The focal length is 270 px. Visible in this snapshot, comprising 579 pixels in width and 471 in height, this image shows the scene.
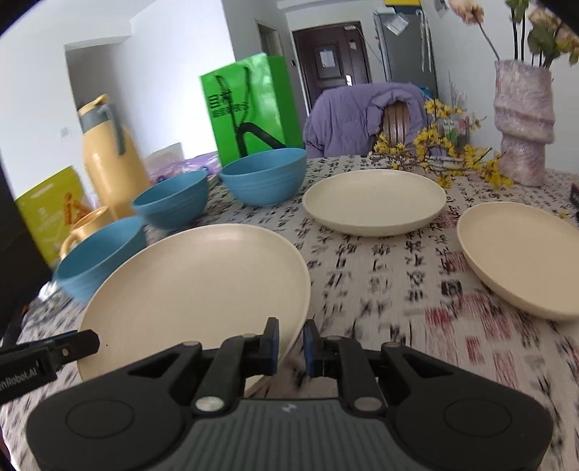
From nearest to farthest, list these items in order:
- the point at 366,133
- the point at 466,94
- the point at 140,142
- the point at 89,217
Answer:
the point at 89,217, the point at 366,133, the point at 466,94, the point at 140,142

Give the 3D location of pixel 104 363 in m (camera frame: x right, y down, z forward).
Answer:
(-0.136, 0.074, 0.151)

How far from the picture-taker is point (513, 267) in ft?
0.684

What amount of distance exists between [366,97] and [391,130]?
180 mm

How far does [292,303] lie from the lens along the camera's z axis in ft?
0.558

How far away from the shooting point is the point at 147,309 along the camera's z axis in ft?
0.664

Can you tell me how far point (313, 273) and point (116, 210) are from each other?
1.638 ft

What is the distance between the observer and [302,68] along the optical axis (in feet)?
12.418

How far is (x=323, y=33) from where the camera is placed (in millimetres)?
3283

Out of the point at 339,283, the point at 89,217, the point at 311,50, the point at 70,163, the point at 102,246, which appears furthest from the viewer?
the point at 311,50

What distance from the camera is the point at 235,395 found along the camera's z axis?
0.061m

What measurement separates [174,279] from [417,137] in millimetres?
442

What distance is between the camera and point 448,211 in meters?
0.319

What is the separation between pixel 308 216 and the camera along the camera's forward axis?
374 millimetres

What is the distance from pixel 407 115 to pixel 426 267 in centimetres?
92.2

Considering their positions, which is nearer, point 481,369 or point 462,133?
point 481,369

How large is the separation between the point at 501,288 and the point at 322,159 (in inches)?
20.89

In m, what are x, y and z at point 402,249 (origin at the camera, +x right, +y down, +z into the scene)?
(0.120, -0.013, 0.273)

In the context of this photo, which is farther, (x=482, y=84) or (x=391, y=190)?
(x=482, y=84)

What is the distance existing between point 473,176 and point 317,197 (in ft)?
1.028

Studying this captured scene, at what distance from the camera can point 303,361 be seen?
0.189 m

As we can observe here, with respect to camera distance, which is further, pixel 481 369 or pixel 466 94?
pixel 466 94

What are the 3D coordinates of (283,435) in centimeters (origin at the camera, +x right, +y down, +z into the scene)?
(-0.2, 3.5, 4.6)
